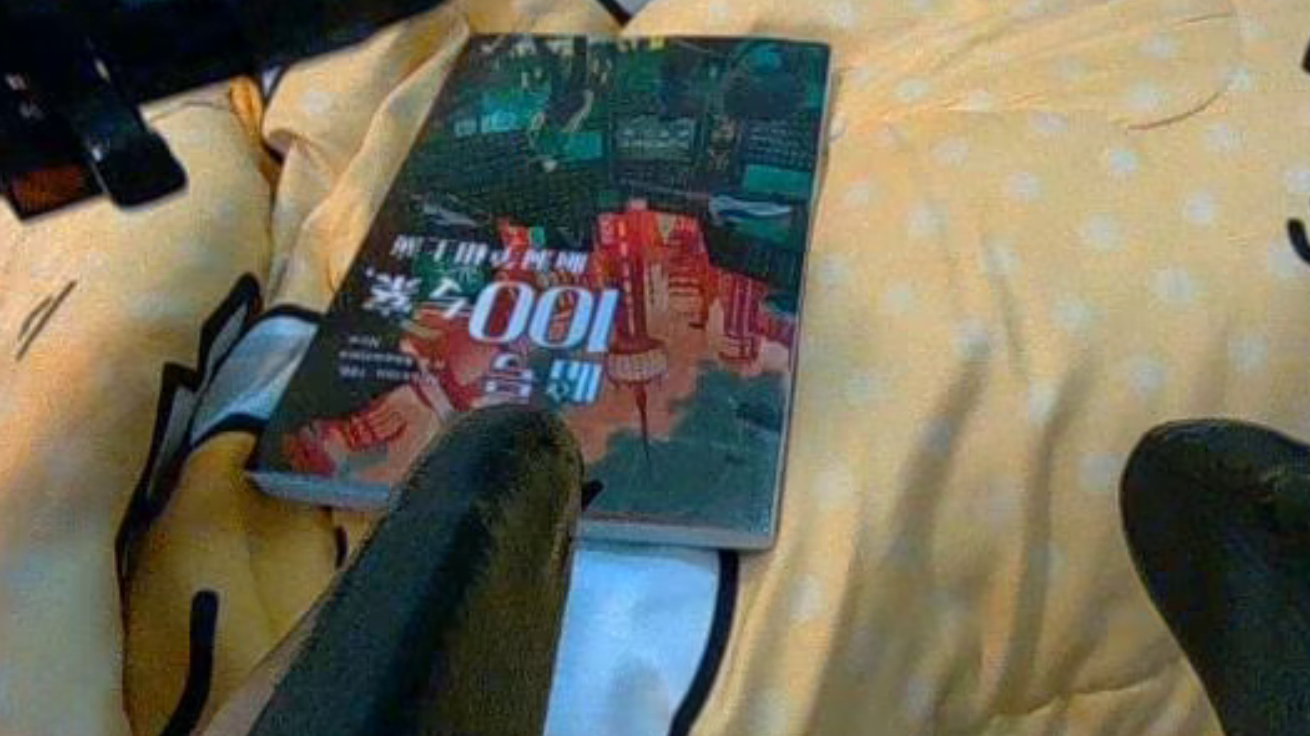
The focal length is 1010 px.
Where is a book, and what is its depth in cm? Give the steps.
Position in the image: (585, 245)
Opposite edges: (359, 249), (800, 301)
Size in the image = √((800 − 359)² + (301 − 249)²) = 444 px
Real size ≈ 14.5 cm
Depth = focal length × real size ÷ size in the image = 1010 × 14.5 ÷ 444 = 33.0 cm
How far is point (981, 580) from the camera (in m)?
0.273
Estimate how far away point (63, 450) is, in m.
0.240
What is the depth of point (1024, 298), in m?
0.289
